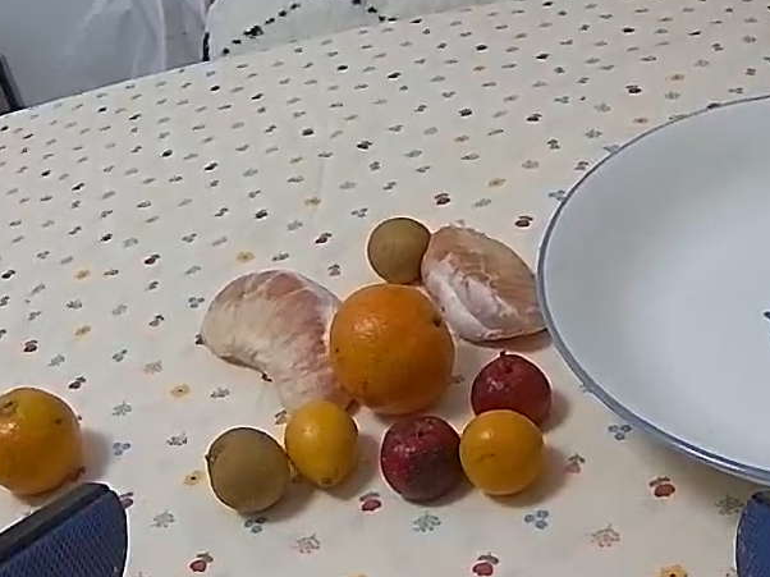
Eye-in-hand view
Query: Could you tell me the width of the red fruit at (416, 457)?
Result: Approximately 2.4 centimeters.
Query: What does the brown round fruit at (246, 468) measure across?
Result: Approximately 2.7 centimeters.
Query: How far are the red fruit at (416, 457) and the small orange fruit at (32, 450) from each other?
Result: Approximately 13.7 centimeters.
